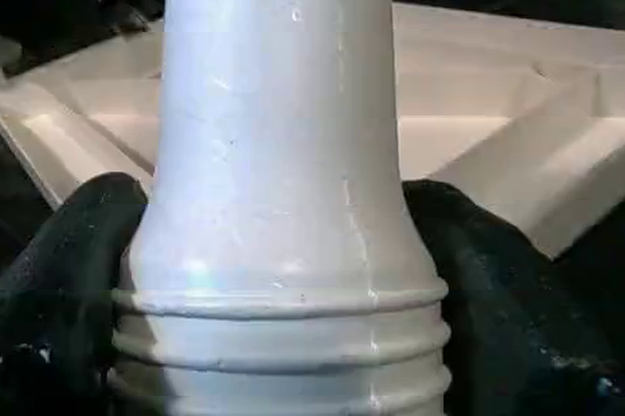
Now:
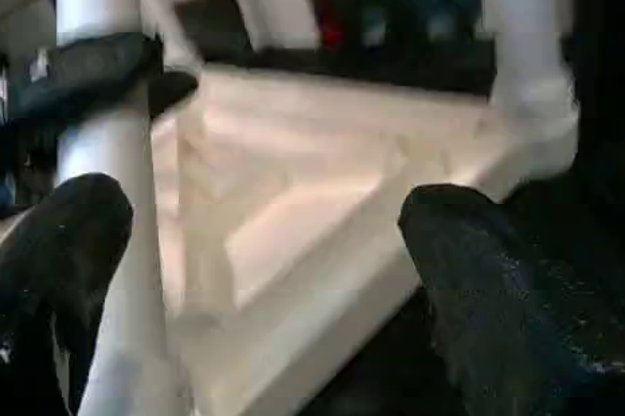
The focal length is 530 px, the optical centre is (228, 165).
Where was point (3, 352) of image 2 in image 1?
on the gripper
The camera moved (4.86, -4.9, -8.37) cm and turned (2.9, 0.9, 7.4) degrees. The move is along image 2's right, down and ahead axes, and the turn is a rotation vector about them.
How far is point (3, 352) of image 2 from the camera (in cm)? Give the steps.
In image 1: it moves with the camera, so can't triangulate
Depth by eye: about 5.9 cm
